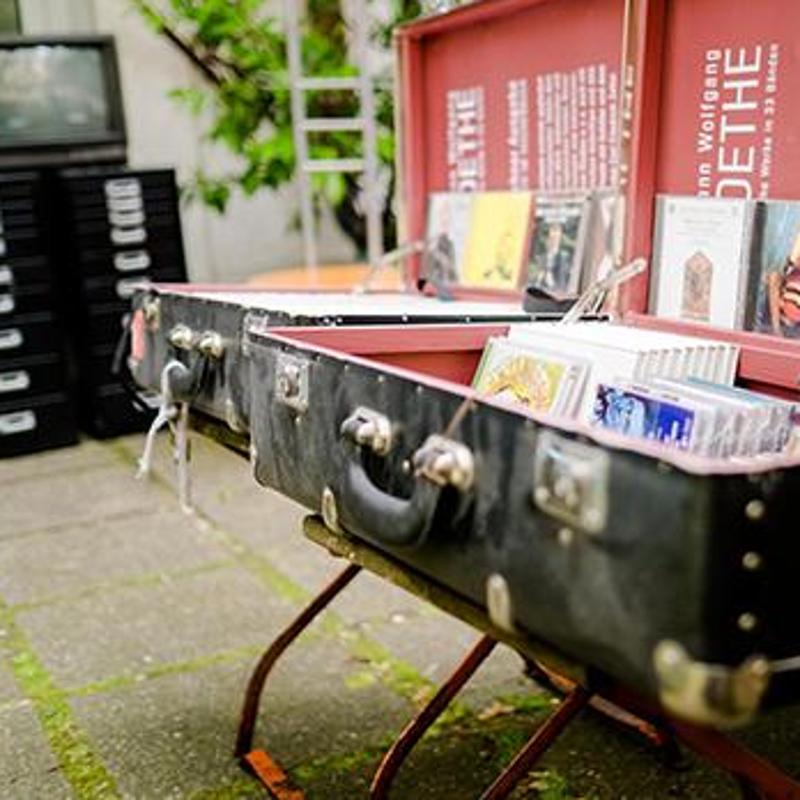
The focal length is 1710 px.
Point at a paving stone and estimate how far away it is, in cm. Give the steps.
Location: (208, 711)
Opposite edges: (93, 741), (405, 702)
Size in pixels = sqrt((405 - 93)**2 + (741 - 702)**2) = 314 px
Physical size ~ 42.0 cm
Distance from the camera = focal length * physical size / size in pixels = 1710 * 42.0 / 314 = 228.7 cm
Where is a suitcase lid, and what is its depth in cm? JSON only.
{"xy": [502, 93], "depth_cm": 228.8}
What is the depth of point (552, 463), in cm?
125.3
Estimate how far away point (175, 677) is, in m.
2.415
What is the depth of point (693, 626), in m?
1.172
